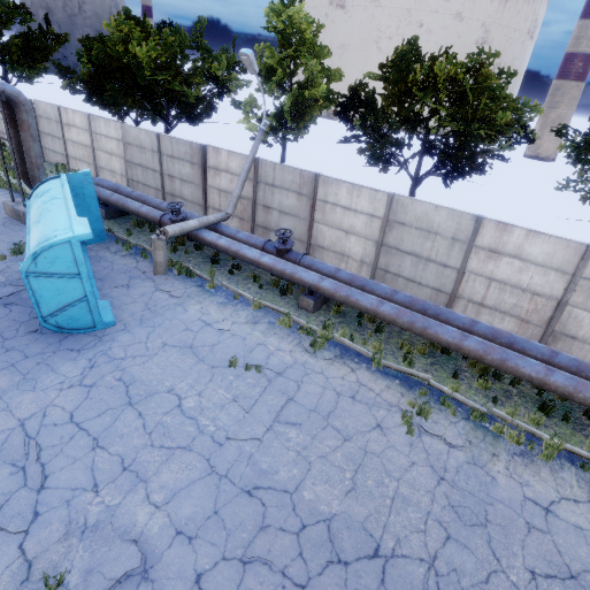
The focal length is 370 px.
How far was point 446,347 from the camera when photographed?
1002 cm

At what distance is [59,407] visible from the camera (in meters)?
8.17

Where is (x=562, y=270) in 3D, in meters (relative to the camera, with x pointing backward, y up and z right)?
(-10.25, 0.71, 7.70)

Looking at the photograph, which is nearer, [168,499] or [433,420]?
[168,499]

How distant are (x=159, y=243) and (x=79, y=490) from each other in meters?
7.70

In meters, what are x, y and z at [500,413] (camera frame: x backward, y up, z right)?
(-9.05, -2.87, 5.05)

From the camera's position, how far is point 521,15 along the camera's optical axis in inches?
2507

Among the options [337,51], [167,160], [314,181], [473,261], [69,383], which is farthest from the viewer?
[337,51]

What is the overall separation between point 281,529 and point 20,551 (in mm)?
3923

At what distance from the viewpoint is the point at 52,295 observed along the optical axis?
367 inches

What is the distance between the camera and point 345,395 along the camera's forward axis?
926cm

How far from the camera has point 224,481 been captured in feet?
23.4

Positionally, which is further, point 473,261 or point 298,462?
point 473,261

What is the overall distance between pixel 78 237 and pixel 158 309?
329cm

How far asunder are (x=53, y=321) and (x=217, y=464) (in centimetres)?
580

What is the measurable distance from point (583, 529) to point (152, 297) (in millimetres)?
11949

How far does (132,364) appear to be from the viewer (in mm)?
9445

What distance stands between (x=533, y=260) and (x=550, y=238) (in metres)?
0.78

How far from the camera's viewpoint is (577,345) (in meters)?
10.8

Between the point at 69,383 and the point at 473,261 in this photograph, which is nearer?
the point at 69,383

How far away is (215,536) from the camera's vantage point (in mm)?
6359

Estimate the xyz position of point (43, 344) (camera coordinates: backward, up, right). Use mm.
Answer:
(-9721, -1219, -6383)

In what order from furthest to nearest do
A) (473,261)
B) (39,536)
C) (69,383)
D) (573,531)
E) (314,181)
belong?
(314,181) > (473,261) > (69,383) > (573,531) > (39,536)
